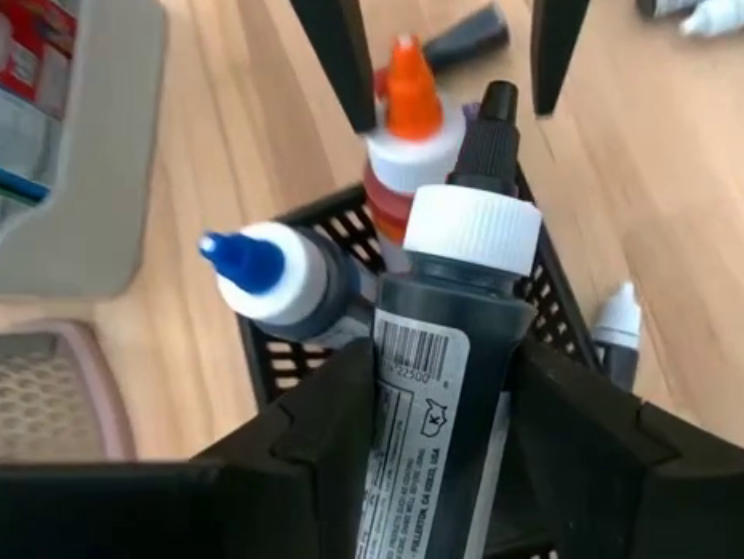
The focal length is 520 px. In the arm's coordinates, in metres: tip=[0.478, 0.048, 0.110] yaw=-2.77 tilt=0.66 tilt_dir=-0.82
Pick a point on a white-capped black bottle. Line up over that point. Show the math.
White-capped black bottle: at (445, 335)
Spot straight below the gripper: (445, 366)
Gap right in the image ≈ 0.004 m
Gap up in the image ≈ 0.004 m
Image right, in the arm's axes = (cos(yaw), sin(yaw)) = (cos(-2.77), sin(-2.77)) = (-0.932, -0.363)
Image up, in the arm's axes = (-sin(yaw), cos(yaw)) = (0.363, -0.932)
Move = gap right × image right + gap up × image up = 0.004 × (-0.932, -0.363) + 0.004 × (0.363, -0.932) = (-0.002, -0.005) m
New position = tip + move = (0.478, 0.048) + (-0.002, -0.005) = (0.476, 0.043) m
Distance to move = √((-0.002)² + (-0.005)²) = 0.005 m
Already lined up (within 0.02 m)? 0.005 < 0.02, so yes
